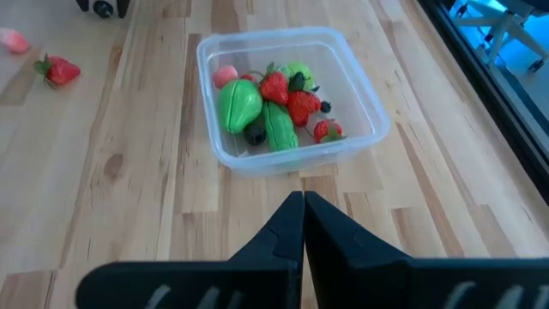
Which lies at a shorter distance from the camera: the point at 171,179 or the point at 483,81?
The point at 171,179.

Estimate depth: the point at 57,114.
13in.

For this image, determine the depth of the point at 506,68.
79in.

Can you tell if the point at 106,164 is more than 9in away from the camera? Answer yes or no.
Yes.

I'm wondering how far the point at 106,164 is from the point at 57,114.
4in.

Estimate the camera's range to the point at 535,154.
13in.

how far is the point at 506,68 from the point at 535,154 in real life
88in.

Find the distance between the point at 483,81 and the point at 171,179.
17in.

